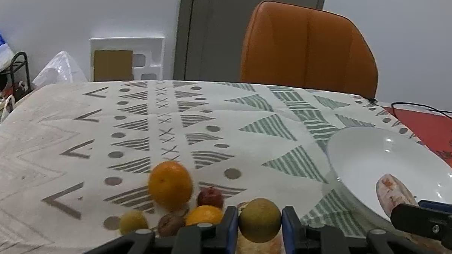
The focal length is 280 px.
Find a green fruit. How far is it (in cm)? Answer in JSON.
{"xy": [261, 215], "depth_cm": 14.1}
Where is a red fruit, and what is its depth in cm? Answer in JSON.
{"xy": [210, 196], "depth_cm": 24.9}
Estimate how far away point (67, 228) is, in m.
0.196
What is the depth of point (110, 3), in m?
1.296
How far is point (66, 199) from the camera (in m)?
0.215
